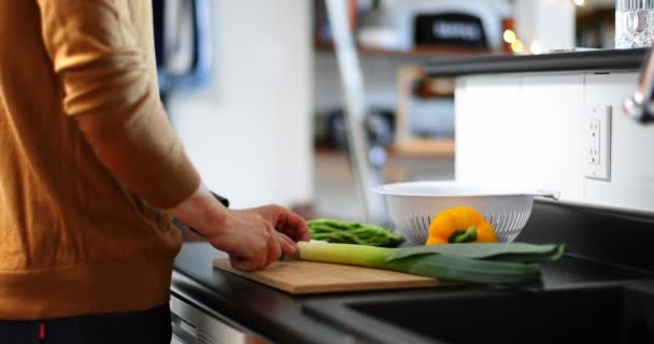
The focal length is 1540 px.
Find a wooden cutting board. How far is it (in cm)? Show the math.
Location: (329, 277)
Endpoints: (213, 264), (452, 284)
Size in pixels = √((452 − 213)² + (284 − 264)²) = 240 px
Physical size ≈ 32.6 cm
Depth = focal length × physical size / size in pixels = 1540 × 32.6 / 240 = 209.2 cm
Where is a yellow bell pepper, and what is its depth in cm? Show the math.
Location: (459, 227)
Endpoints: (429, 227), (492, 227)
Size in pixels = 492 − 429 = 63 px
Physical size ≈ 9.1 cm
Depth = focal length × physical size / size in pixels = 1540 × 9.1 / 63 = 222.4 cm
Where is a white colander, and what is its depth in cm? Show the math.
Location: (452, 195)
Endpoints: (387, 205), (555, 199)
Size in pixels = √((555 − 387)² + (205 − 199)²) = 168 px
Physical size ≈ 25.6 cm
Depth = focal length × physical size / size in pixels = 1540 × 25.6 / 168 = 234.7 cm
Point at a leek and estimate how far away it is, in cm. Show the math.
Location: (444, 259)
Endpoints: (298, 253), (558, 257)
Size in pixels = √((558 − 298)² + (257 − 253)²) = 260 px
Physical size ≈ 35.2 cm
Depth = focal length × physical size / size in pixels = 1540 × 35.2 / 260 = 208.5 cm
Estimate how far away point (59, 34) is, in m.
1.894
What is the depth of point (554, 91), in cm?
247.5
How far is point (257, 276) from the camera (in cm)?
216.1
